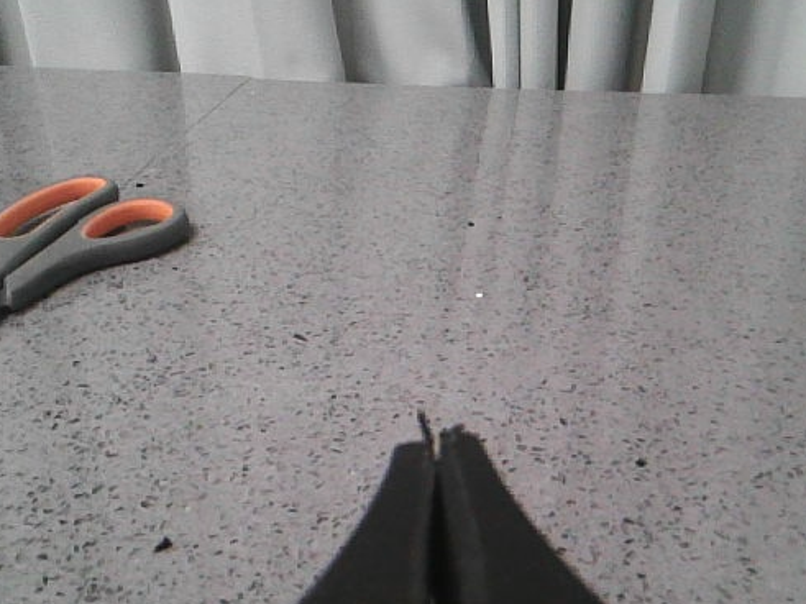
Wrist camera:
distance from fingertips to the scissors seen at column 68, row 230: 28.9 centimeters
